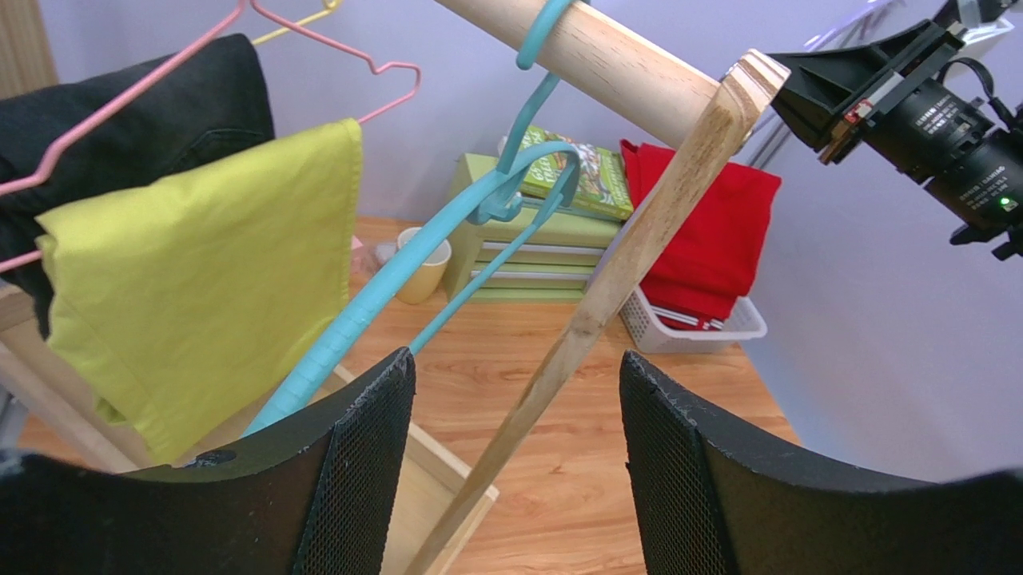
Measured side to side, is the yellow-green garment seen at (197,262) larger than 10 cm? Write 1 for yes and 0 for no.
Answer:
1
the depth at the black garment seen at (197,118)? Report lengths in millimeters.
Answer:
398 mm
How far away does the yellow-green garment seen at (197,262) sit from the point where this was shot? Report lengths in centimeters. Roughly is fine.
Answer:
36 cm
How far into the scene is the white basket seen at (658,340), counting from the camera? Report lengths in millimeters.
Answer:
888 mm
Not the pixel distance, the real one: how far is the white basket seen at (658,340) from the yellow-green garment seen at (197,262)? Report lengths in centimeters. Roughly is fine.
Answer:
71 cm
